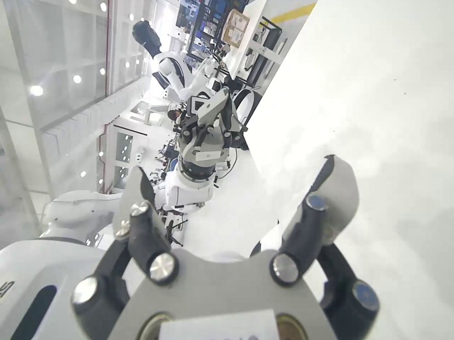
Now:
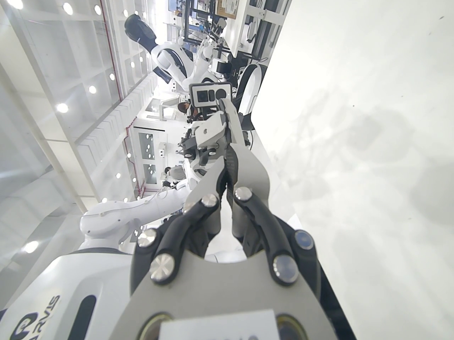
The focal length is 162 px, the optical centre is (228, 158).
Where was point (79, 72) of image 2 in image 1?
[67, 58]
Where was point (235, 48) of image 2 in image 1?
[234, 72]
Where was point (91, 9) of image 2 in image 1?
[97, 4]
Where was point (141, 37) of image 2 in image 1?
[147, 42]
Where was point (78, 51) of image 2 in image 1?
[72, 38]
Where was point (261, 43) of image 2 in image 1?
[256, 73]
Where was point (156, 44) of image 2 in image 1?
[159, 52]
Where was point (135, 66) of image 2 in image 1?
[130, 67]
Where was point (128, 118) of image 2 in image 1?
[109, 115]
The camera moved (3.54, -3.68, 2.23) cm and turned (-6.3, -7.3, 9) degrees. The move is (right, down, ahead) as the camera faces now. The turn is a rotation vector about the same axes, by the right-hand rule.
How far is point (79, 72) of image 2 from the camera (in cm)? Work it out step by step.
In image 1: (67, 58)
Lens distortion: too large to triangulate
Depth by eye ≈ 398.3 cm
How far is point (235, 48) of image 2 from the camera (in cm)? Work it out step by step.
In image 1: (234, 72)
Lens distortion: small
With the camera's turn undone = (234, 72) rotated by (6.3, 7.3, -9) degrees = (240, 45)
Parallax in x = 240 - 235 = 5 px, too small to triangulate
Depth by eye ≈ 124.8 cm
